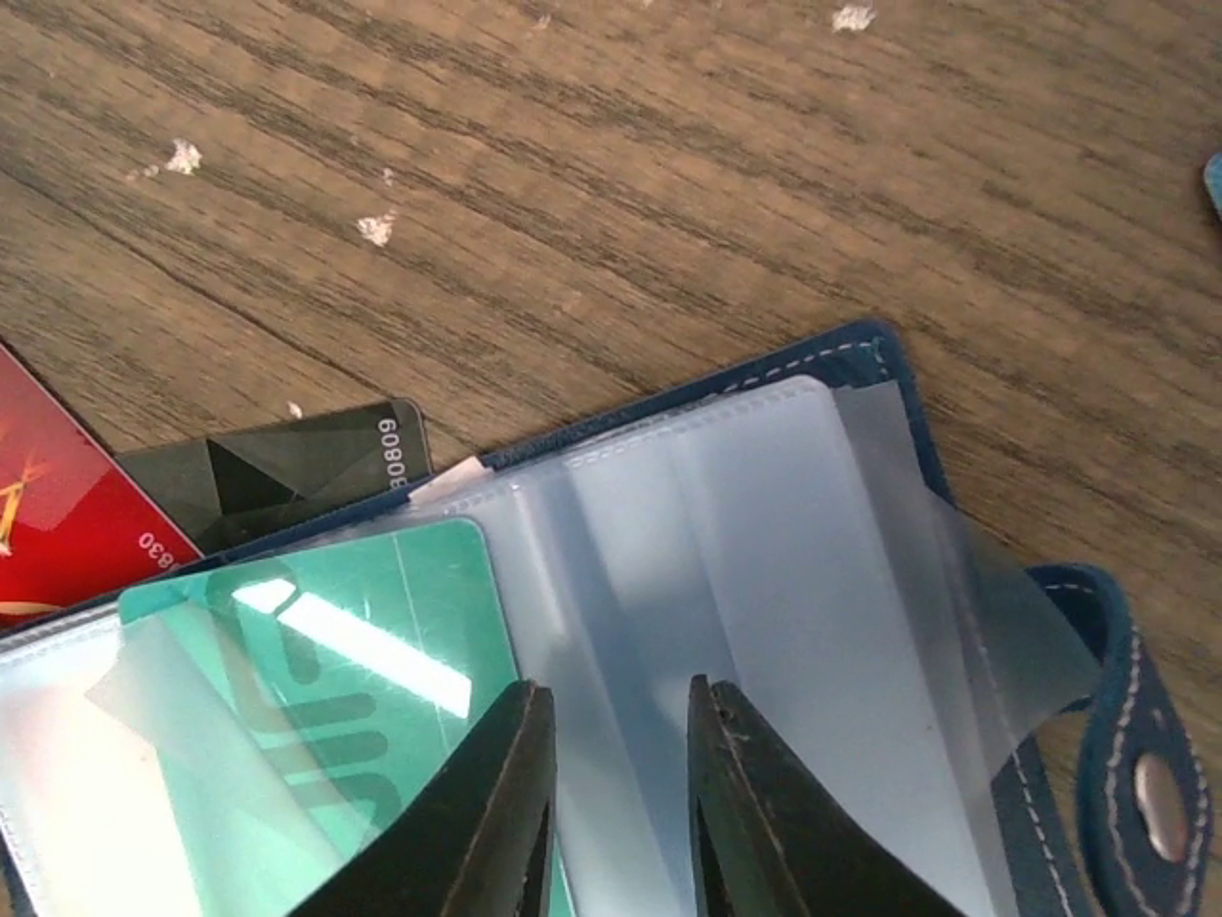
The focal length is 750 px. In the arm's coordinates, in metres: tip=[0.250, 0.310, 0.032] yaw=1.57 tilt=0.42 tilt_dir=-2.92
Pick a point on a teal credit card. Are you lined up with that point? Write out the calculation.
Teal credit card: pixel (302, 688)
Spot straight below the gripper: (622, 714)
Gap right in the image ≈ -0.044 m
Gap up in the image ≈ 0.003 m
Image right, in the arm's axes = (cos(yaw), sin(yaw)) = (cos(1.57), sin(1.57)) = (0.001, 1.000)
Image up, in the arm's axes = (-sin(yaw), cos(yaw)) = (-1.000, 0.001)
Move = gap right × image right + gap up × image up = -0.044 × (0.001, 1.000) + 0.003 × (-1.000, 0.001) = (-0.003, -0.044) m
Goal = tip + move = (0.250, 0.310) + (-0.003, -0.044) = (0.247, 0.266) m
Length of the move = √((-0.003)² + (-0.044)²) = 0.044 m
Lined up (within 0.02 m)? 0.044 ≥ 0.02, so no
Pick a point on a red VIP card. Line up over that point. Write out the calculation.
Red VIP card: pixel (83, 535)
Spot straight below the gripper: (622, 714)
Gap right in the image ≈ -0.088 m
Gap up in the image ≈ 0.021 m
Image right, in the arm's axes = (cos(yaw), sin(yaw)) = (cos(1.57), sin(1.57)) = (0.001, 1.000)
Image up, in the arm's axes = (-sin(yaw), cos(yaw)) = (-1.000, 0.001)
Move = gap right × image right + gap up × image up = -0.088 × (0.001, 1.000) + 0.021 × (-1.000, 0.001) = (-0.021, -0.088) m
Goal = tip + move = (0.250, 0.310) + (-0.021, -0.088) = (0.229, 0.222) m
Length of the move = √((-0.021)² + (-0.088)²) = 0.090 m
Already lined up (within 0.02 m)? 0.090 ≥ 0.02, so no
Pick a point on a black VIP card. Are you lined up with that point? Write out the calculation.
Black VIP card: pixel (231, 488)
Spot straight below the gripper: (622, 714)
Gap right in the image ≈ -0.063 m
Gap up in the image ≈ 0.029 m
Image right, in the arm's axes = (cos(yaw), sin(yaw)) = (cos(1.57), sin(1.57)) = (0.001, 1.000)
Image up, in the arm's axes = (-sin(yaw), cos(yaw)) = (-1.000, 0.001)
Move = gap right × image right + gap up × image up = -0.063 × (0.001, 1.000) + 0.029 × (-1.000, 0.001) = (-0.029, -0.063) m
Goal = tip + move = (0.250, 0.310) + (-0.029, -0.063) = (0.221, 0.247) m
Length of the move = √((-0.029)² + (-0.063)²) = 0.069 m
Lined up (within 0.02 m)? 0.069 ≥ 0.02, so no
